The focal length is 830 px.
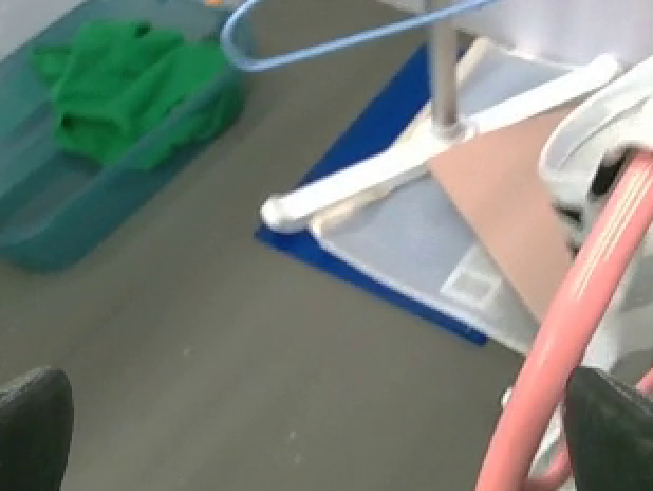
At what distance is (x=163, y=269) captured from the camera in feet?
2.555

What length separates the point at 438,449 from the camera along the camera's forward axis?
2.023ft

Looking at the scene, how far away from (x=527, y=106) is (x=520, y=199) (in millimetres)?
127

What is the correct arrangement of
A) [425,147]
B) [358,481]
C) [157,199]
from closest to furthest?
[358,481] → [425,147] → [157,199]

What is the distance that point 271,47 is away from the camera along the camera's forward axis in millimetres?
966

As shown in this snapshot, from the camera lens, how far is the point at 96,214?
0.790 meters

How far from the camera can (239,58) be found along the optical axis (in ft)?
2.650

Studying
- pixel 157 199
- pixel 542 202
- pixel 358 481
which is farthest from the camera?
pixel 157 199

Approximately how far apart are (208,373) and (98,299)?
0.146 m

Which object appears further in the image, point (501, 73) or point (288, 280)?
point (501, 73)

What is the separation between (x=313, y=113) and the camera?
0.880 meters

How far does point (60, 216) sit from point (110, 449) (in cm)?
21.2

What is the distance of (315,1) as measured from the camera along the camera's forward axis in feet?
3.306

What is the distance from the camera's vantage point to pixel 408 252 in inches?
28.67

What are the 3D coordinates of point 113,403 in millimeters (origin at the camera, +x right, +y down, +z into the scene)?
(-180, 133, 696)

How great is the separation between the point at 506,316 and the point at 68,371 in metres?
0.380

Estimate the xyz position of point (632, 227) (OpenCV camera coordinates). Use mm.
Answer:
(72, -4, 193)

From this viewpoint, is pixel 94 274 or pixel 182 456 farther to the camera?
pixel 94 274

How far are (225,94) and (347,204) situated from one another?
7.51 inches

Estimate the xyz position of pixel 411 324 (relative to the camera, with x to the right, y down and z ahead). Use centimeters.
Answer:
(7.1, 6.7, 69.1)

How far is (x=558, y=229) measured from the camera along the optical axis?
68.5 centimetres

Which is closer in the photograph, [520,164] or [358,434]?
[358,434]

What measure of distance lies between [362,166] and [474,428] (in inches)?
10.87
